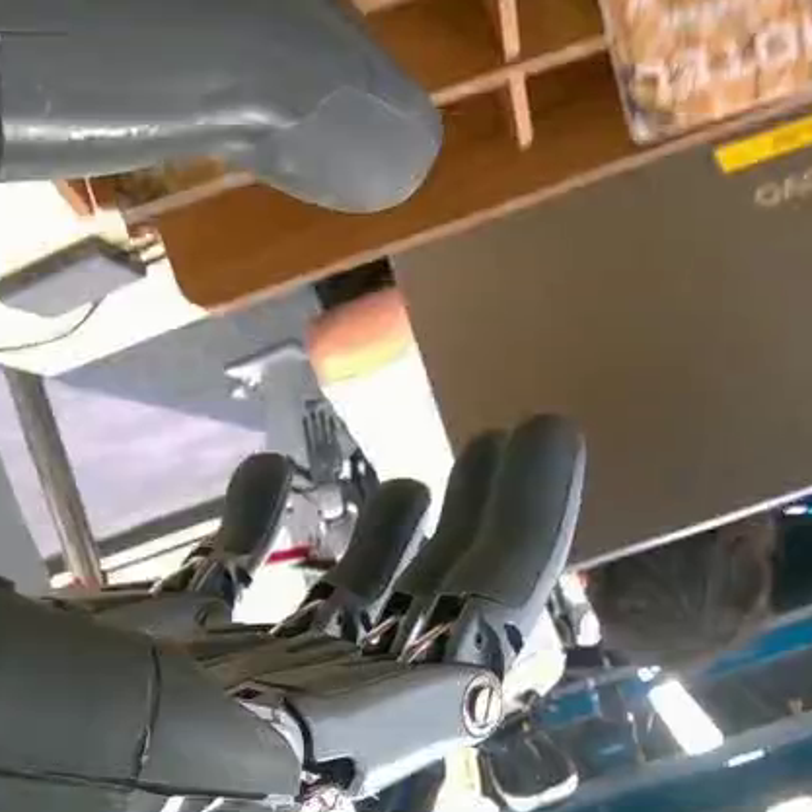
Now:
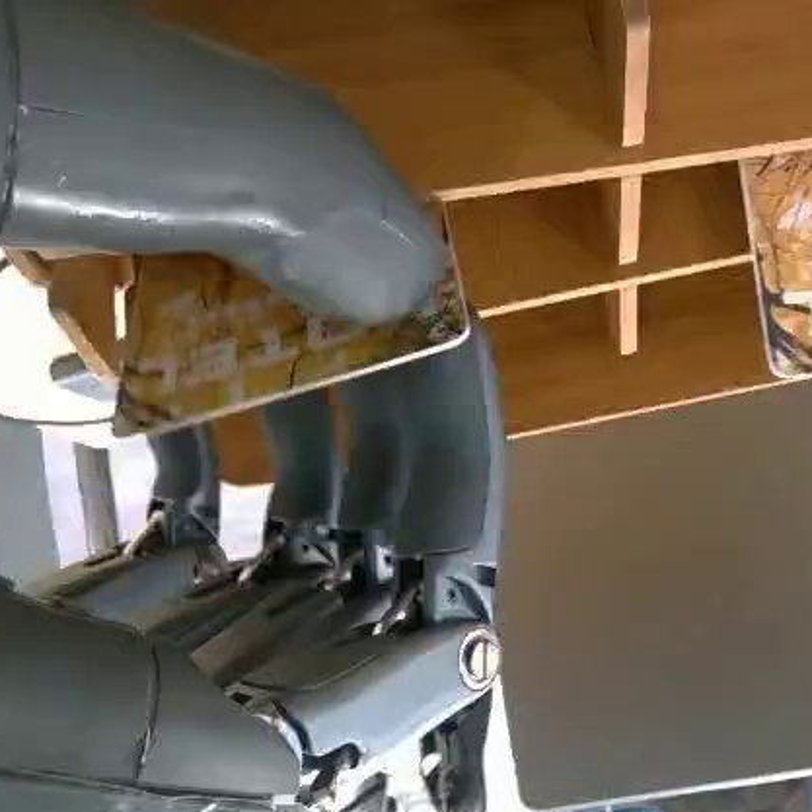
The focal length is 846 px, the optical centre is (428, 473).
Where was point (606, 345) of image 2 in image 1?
[508, 143]
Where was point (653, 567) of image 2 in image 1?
[585, 370]
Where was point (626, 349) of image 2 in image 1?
[523, 140]
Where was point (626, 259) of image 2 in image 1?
[510, 53]
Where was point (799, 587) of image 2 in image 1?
[712, 365]
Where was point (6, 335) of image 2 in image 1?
out of view
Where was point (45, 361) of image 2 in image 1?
out of view
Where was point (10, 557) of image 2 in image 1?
out of view
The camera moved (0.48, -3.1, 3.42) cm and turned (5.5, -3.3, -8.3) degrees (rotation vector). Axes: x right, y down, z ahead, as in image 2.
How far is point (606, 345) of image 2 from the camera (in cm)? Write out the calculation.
Match in image 1: (508, 143)
Lens distortion: small
With the camera's turn undone = (508, 143) rotated by (-5.5, 3.3, 8.3) degrees = (594, 249)
Shift in y = 249 - 345 = -96 px
Pixels from centre = 249 - 473 = -224 px
Depth = (focal length · move down - pixels from centre · move ahead) / shift = (846 · (-3.1) - (-224) · 3.42) / (-96) = (-2622.6 - (-766.08)) / (-96) = -1856.52 / (-96) = 19.3 cm
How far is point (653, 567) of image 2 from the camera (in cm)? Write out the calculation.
Match in image 1: (585, 370)
Lens distortion: small
With the camera's turn undone = (585, 370) rotated by (-5.5, 3.3, 8.3) degrees = (642, 478)
Shift in y = 478 - 567 = -89 px
Pixels from centre = 478 - 473 = 5 px
Depth = (focal length · move down - pixels from centre · move ahead) / shift = (846 · (-3.1) - 5 · 3.42) / (-89) = (-2622.6 - 17.1) / (-89) = -2639.7 / (-89) = 29.7 cm
